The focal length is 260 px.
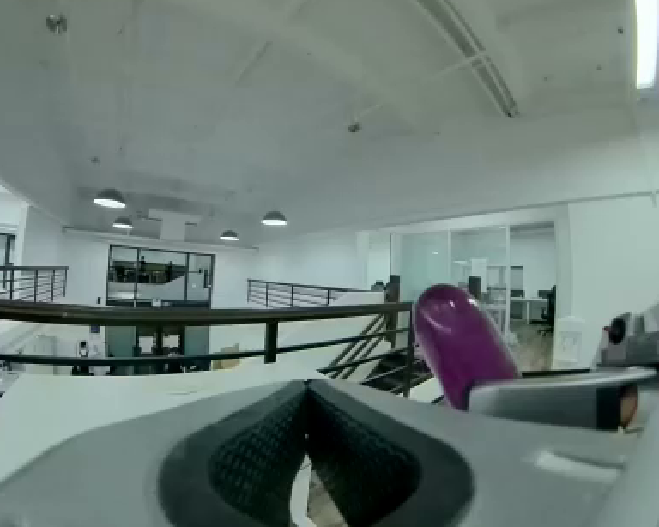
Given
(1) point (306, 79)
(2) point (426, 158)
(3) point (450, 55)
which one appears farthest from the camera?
(2) point (426, 158)

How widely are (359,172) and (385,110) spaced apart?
5.461ft

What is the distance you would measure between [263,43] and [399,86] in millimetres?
1748

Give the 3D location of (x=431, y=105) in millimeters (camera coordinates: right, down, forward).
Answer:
(1475, -2222, 3237)

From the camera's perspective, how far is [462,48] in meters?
2.053

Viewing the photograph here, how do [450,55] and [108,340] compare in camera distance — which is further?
[108,340]

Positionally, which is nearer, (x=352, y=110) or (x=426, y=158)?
(x=352, y=110)

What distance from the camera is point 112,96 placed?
2456mm

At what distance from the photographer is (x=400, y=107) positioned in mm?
3343

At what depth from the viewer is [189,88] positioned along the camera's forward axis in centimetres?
278.0

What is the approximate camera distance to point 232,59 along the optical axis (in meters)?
2.440

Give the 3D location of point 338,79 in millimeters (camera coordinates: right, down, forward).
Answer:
(152, -2326, 2878)

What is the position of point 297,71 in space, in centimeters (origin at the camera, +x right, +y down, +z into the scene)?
(-35.3, -235.6, 271.6)

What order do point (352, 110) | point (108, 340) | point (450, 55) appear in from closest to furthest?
point (450, 55) < point (352, 110) < point (108, 340)

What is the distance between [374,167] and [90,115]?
16.280ft

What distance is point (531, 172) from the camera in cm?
323.7

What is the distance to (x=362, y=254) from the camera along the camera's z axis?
5.625 m

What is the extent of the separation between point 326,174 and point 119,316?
200.66 inches

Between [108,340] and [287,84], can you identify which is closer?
[287,84]

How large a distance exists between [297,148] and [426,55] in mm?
2805

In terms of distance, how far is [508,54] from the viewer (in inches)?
77.88

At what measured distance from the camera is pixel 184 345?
25.420 feet

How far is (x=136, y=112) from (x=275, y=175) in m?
3.063
